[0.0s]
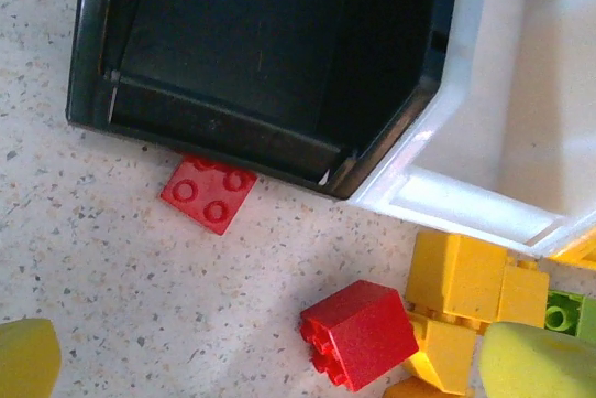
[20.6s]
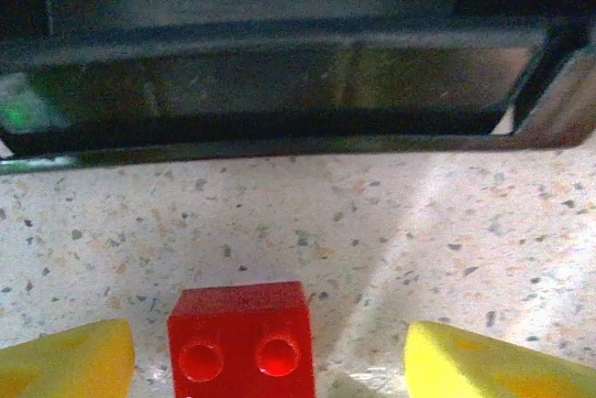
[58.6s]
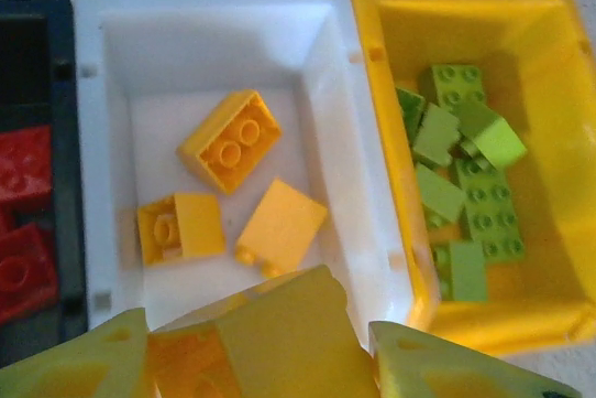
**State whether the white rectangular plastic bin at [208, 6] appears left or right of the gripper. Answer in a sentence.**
To grasp the white rectangular plastic bin at [208, 6], the jaws have to slide left.

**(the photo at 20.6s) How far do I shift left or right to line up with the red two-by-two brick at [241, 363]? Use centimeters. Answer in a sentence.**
The left/right gap between the gripper fingers and the red two-by-two brick at [241, 363] measures 0.5cm left.

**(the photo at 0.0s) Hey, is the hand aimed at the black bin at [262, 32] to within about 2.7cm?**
no

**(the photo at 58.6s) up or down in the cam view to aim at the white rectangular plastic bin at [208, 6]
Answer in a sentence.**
In the gripper's camera frame, the direction toward the white rectangular plastic bin at [208, 6] is up.

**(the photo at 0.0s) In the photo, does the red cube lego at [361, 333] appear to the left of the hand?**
no

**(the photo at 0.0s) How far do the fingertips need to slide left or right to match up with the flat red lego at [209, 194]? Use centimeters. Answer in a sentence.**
Measured left/right from the fingertips, the flat red lego at [209, 194] sits 2.5cm left.

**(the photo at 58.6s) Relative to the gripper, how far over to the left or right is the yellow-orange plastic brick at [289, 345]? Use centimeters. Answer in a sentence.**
Compared with the fingertips, the yellow-orange plastic brick at [289, 345] sits off to the side by 0.4cm right.

